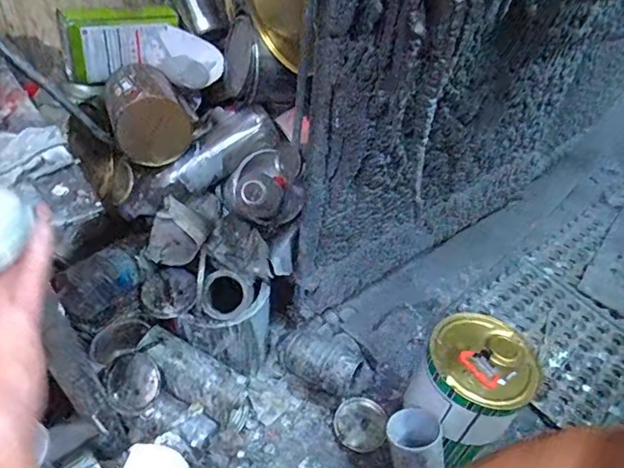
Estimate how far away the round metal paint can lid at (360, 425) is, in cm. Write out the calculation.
Endpoints: (360, 397), (360, 453)
Real span ≈ 9.9 cm
Apparent span = 453 − 397 = 56 px
Focal length ≈ 480 px
Depth = focal length × real span ÷ apparent span = 480 × 9.9 ÷ 56 = 84.9 cm
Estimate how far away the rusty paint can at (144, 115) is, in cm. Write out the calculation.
Endpoints: (149, 65), (149, 166)
Real span ≈ 15.3 cm
Apparent span = 166 − 65 = 101 px
Depth = focal length × real span ÷ apparent span = 480 × 15.3 ÷ 101 = 72.7 cm
